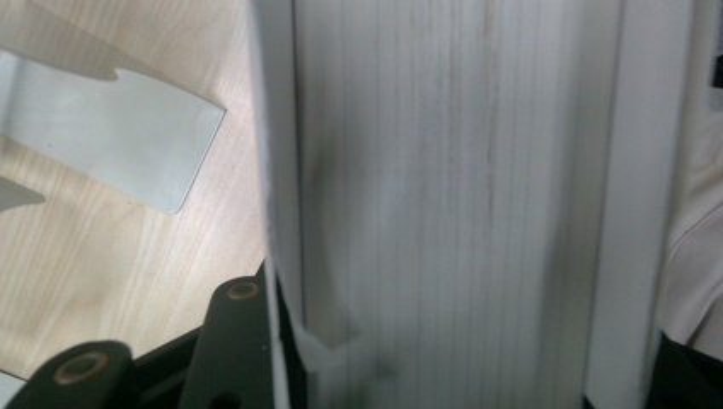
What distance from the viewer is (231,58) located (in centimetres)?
24.2

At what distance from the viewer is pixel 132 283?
26.9 centimetres

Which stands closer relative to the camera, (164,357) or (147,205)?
(164,357)

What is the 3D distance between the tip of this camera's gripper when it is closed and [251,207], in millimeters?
173

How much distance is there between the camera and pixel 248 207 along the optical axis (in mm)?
262

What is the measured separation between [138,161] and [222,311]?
0.23 m

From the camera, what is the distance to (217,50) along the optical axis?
24.0 centimetres

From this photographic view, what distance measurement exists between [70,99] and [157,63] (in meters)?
0.06

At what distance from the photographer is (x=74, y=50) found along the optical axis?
235 millimetres

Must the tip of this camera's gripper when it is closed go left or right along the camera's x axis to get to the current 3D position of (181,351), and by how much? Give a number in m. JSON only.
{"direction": "left", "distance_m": 0.042}

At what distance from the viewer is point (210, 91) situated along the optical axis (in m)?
0.24

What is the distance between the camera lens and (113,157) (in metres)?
0.25

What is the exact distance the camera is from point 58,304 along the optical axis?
269 millimetres

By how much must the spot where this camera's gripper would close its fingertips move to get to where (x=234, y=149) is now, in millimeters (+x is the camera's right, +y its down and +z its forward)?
(-97, -46, 140)

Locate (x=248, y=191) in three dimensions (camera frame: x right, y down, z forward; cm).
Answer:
(-8.0, -0.9, 26.0)

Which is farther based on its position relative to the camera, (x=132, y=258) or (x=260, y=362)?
(x=132, y=258)

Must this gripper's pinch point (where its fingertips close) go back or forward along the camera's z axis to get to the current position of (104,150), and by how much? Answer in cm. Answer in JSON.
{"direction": "forward", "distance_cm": 13.6}

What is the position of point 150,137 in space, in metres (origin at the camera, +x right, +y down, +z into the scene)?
(-0.143, -0.046, 0.249)

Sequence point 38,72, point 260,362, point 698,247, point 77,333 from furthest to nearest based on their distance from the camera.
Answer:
point 698,247, point 77,333, point 38,72, point 260,362

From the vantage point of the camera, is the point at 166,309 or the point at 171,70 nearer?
the point at 171,70

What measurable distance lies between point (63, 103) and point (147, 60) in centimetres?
6.3

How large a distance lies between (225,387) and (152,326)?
27.2 centimetres

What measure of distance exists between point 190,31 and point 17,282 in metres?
0.22

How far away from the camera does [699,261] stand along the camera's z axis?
0.998 feet

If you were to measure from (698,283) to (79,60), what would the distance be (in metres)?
0.49

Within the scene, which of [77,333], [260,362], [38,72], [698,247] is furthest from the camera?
[698,247]

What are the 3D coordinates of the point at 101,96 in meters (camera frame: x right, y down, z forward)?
(-0.172, -0.072, 0.242)
